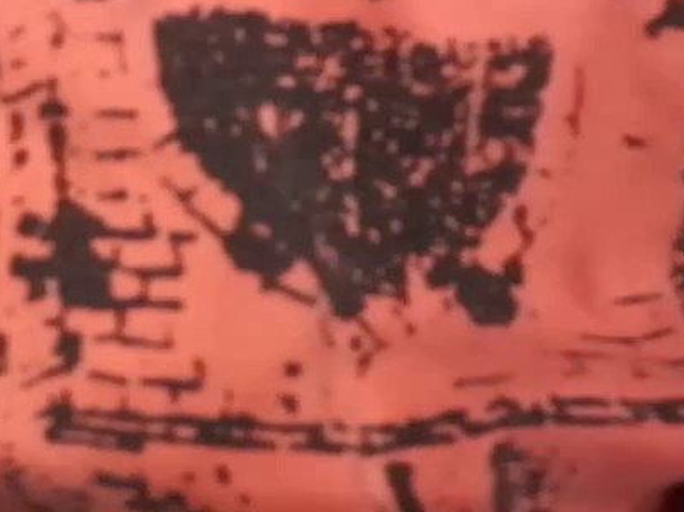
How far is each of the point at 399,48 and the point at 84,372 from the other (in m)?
0.054

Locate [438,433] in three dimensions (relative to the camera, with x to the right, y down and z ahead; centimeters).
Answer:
(1.2, 2.2, 16.0)

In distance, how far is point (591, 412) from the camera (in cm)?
16.3

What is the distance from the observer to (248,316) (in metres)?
0.155

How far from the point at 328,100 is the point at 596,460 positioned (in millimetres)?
56

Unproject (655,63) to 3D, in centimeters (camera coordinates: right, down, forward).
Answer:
(3.6, -2.2, 16.2)

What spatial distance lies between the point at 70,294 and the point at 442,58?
5.2 cm

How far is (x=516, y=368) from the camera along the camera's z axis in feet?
0.532

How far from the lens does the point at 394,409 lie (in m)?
0.159

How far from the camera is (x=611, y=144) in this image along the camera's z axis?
163mm

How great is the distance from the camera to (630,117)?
0.534ft

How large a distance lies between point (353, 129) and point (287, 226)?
0.045 ft

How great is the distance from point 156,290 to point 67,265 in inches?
0.46

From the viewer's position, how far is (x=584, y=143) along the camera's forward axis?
162mm

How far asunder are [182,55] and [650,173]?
5.9 centimetres

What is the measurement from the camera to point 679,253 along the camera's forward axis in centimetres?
16.7

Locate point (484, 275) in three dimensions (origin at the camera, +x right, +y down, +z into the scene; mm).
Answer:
(17, 3, 161)

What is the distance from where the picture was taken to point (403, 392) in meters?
0.159
